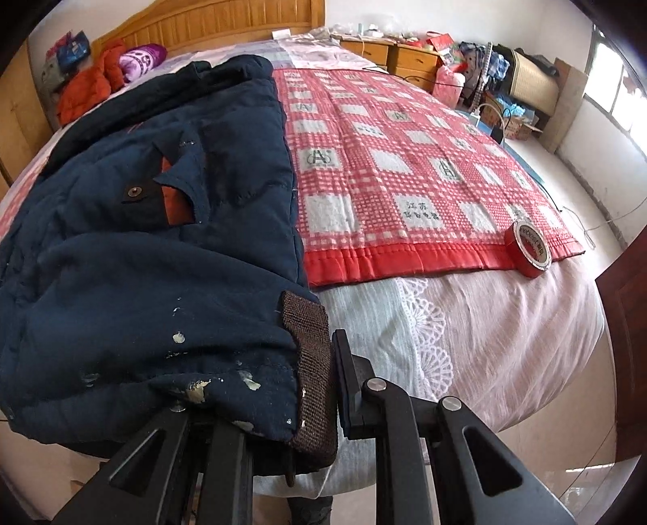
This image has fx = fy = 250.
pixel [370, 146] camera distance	0.277 m
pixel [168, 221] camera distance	0.169 m
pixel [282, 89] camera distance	0.406 m
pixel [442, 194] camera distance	0.241 m
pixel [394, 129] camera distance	0.326 m
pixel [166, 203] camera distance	0.174 m
